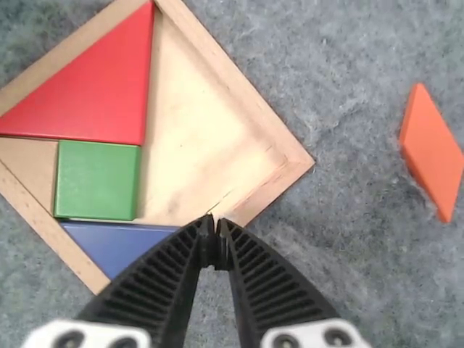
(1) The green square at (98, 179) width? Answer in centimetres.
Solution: About 3.7 cm
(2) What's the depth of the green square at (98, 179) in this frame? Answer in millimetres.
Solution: About 156 mm
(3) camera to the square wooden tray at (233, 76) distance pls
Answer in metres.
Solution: About 0.169 m
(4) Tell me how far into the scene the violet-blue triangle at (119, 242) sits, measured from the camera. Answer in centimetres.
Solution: About 15.9 cm
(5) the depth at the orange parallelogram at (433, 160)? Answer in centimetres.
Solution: About 17.5 cm
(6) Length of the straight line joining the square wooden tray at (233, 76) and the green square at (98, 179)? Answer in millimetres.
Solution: About 84 mm
